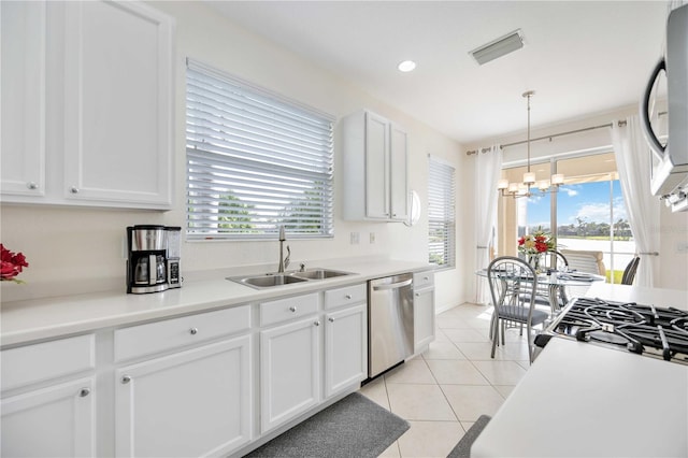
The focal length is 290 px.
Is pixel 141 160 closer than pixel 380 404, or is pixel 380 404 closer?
pixel 141 160

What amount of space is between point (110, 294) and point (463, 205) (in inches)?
194

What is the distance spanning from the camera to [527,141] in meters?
4.42

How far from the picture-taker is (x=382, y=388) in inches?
91.4

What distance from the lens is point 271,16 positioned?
210 centimetres

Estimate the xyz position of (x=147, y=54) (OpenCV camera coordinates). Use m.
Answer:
(-1.04, -0.92, 1.51)

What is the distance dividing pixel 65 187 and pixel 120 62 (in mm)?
675

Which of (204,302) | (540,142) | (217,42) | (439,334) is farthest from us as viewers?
(540,142)

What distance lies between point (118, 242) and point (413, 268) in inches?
87.3

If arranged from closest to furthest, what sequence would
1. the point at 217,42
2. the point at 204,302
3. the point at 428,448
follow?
the point at 204,302 < the point at 428,448 < the point at 217,42

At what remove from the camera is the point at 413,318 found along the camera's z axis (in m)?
2.65

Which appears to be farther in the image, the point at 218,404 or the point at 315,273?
the point at 315,273

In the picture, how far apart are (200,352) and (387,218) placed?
2123mm

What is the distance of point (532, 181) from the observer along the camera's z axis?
334cm

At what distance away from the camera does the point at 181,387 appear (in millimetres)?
1318

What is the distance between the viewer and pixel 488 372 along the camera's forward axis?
2.59 m

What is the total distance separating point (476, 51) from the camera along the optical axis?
2471 mm

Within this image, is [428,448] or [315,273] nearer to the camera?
[428,448]

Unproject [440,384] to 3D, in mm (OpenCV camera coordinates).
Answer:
(811, 1309, 2402)

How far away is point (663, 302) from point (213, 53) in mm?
3072

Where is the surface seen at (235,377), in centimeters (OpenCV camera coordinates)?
(-57, 78, 149)

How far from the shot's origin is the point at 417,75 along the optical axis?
2.89 meters

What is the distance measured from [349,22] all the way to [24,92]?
1.96 metres
